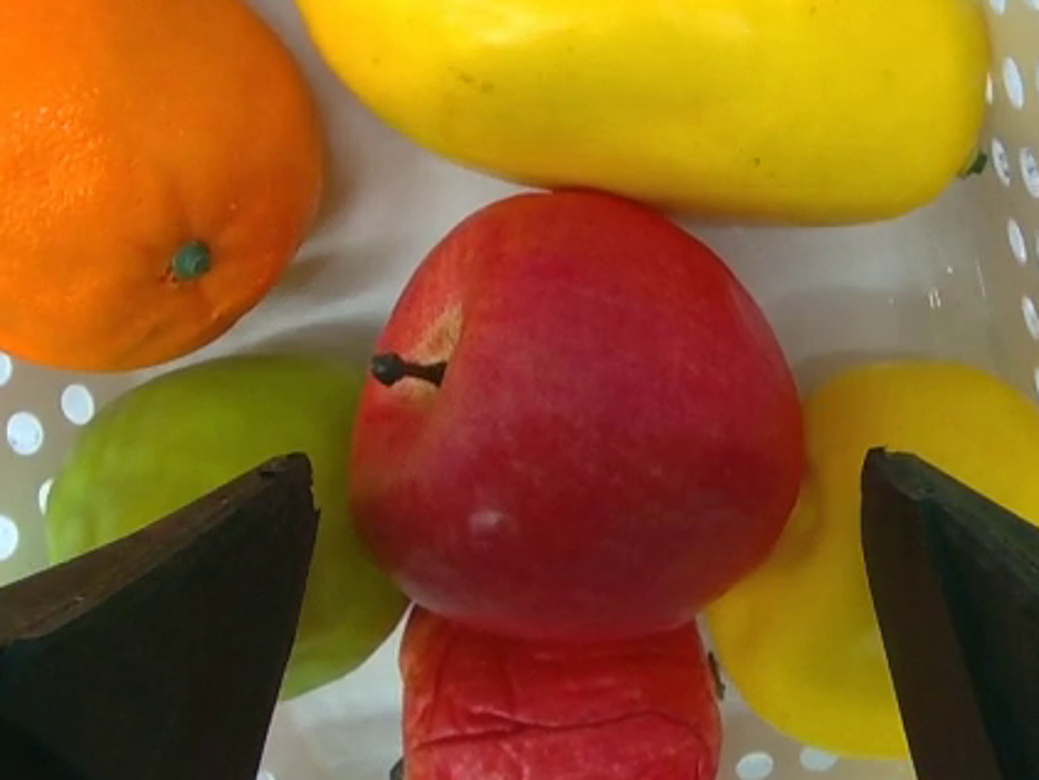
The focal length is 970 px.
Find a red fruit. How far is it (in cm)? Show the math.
Location: (554, 754)
Opposite edges: (405, 740), (719, 740)
Span in the image = 719 - 405 = 314 px
True span ≈ 6.0 cm
Depth = focal length · true span / span in the image = 970 · 6.0 / 314 = 18.5 cm
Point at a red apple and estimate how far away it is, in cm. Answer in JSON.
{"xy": [581, 425], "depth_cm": 13.8}
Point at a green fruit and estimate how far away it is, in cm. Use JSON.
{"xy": [196, 425], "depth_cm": 17.6}
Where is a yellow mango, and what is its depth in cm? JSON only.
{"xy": [679, 13], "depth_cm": 14.0}
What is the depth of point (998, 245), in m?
0.184
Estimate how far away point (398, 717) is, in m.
0.246
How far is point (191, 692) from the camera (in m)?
0.106
